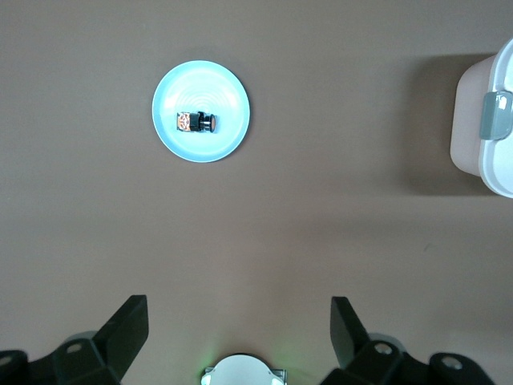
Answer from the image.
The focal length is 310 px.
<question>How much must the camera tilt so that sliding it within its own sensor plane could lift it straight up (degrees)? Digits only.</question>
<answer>78</answer>
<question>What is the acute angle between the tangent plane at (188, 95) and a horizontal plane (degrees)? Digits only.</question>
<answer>2</answer>
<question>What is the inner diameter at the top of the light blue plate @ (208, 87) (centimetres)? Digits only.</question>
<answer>17.1</answer>
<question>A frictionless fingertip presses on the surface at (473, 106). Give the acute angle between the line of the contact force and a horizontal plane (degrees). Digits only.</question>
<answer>10</answer>
